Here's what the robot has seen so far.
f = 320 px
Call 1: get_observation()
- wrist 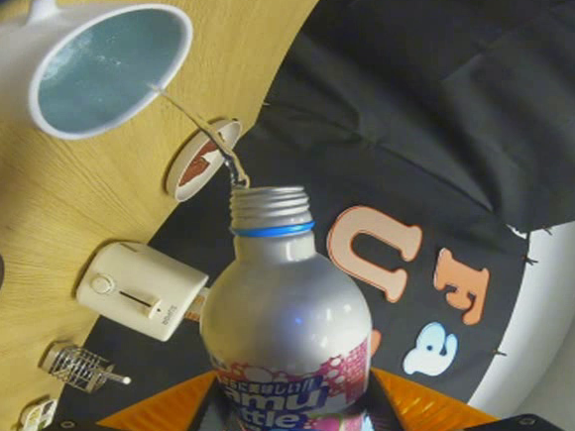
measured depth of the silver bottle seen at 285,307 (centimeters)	9.9
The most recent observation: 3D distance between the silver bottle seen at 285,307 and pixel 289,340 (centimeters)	1.2
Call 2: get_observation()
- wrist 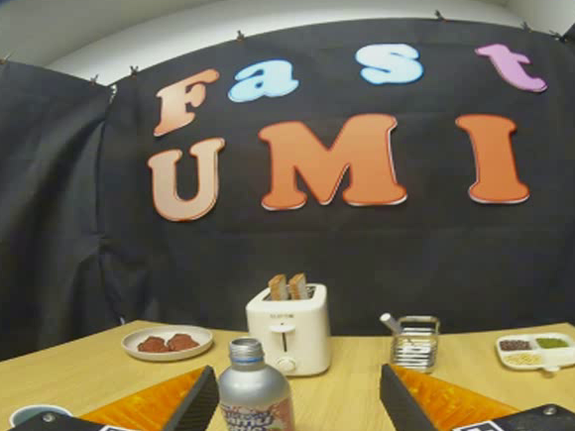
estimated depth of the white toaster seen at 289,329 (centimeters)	47.0
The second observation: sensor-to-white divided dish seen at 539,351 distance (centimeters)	38.2
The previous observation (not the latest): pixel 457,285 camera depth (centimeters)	91.4
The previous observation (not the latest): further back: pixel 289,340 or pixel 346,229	pixel 346,229
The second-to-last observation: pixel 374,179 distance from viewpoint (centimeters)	91.7
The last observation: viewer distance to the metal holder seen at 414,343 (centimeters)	46.2
